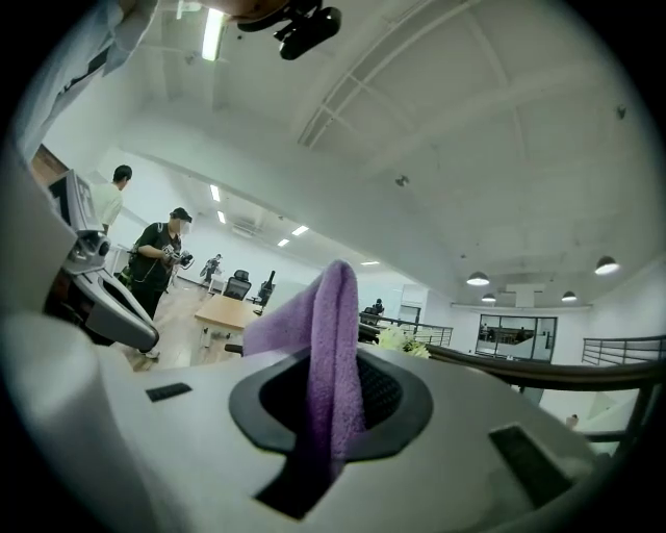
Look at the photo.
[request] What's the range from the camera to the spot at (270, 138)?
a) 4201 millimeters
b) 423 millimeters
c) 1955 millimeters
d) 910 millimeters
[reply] c)
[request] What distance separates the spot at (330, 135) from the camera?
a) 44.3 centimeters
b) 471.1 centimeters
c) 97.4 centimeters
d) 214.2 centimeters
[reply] d)
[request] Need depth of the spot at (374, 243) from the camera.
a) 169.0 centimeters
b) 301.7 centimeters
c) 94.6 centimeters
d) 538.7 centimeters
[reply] b)
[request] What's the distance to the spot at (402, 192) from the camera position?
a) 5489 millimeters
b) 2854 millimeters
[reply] b)
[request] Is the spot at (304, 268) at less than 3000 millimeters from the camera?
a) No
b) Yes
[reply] a)
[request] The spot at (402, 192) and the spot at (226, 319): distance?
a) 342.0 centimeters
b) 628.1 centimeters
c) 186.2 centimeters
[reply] a)
